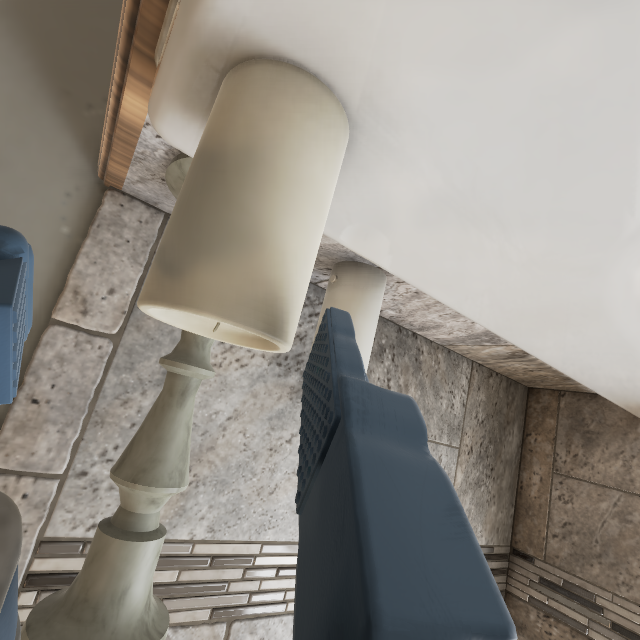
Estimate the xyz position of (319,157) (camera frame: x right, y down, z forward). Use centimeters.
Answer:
(0.0, -7.1, 15.8)

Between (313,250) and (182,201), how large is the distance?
58 mm

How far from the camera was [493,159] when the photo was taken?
0.179 metres

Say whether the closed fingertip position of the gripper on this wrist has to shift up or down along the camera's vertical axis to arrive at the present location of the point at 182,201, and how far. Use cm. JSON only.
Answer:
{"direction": "up", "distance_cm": 5.6}

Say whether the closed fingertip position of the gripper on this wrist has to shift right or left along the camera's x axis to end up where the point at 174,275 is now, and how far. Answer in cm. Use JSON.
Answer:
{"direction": "left", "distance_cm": 5.1}

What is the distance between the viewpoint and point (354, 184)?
0.741 feet

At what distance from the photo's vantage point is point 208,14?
0.474ft

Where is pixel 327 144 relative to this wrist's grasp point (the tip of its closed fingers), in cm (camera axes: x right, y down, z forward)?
(0.6, -8.7, 1.7)

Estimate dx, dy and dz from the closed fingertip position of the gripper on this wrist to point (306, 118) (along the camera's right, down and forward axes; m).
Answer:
(-0.003, -0.094, 0.009)

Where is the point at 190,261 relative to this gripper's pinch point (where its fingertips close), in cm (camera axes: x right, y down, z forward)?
(-4.5, -3.0, -1.1)

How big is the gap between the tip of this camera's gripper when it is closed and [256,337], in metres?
0.047

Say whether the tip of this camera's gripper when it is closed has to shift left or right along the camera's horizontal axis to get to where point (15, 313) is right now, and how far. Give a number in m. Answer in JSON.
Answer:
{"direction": "left", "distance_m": 0.065}

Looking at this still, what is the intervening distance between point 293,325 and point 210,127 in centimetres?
9.2

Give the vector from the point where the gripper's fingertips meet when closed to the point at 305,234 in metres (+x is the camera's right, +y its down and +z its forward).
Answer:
(-0.003, -0.044, 0.009)

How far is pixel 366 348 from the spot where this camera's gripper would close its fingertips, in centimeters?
30.5

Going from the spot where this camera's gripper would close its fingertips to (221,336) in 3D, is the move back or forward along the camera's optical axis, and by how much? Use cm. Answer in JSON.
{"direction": "forward", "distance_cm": 4.4}

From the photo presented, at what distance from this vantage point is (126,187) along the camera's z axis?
0.420 m

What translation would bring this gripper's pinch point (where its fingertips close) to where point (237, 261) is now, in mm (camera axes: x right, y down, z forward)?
(-28, -30, -10)

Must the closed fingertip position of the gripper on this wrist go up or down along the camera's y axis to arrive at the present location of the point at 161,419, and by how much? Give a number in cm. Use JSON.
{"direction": "down", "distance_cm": 7.8}

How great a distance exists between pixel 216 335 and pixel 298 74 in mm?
126
